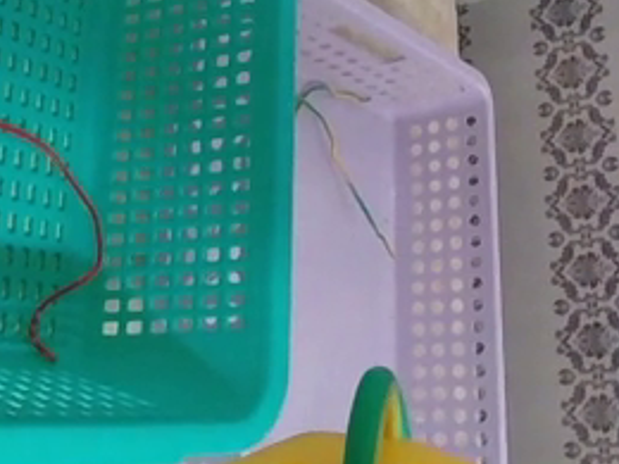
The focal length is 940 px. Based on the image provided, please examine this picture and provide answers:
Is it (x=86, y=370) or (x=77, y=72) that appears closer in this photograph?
(x=86, y=370)

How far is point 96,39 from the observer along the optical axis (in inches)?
19.02

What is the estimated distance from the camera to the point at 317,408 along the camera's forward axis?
0.600 metres

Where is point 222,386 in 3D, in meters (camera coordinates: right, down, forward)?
(-0.037, 0.066, 0.415)

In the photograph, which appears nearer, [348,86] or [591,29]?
[348,86]

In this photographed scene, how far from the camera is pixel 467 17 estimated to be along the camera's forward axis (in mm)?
905

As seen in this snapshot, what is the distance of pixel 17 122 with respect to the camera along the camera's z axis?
446mm

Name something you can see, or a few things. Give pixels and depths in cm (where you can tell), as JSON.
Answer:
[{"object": "lilac basket", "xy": [446, 279], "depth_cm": 66.0}, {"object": "thin pale strand", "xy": [339, 158]}]

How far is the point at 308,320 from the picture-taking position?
1.970 ft

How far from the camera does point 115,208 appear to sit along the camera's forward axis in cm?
46.3

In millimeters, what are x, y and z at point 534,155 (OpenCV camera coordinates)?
(206, -70, 846)

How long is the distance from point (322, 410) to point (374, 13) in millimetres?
250

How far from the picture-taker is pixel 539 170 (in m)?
0.843

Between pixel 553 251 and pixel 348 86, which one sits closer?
pixel 348 86

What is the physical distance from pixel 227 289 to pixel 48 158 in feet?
0.364

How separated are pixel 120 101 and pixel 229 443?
0.187 meters

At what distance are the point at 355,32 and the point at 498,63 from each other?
1.144ft

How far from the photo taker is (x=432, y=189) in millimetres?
678
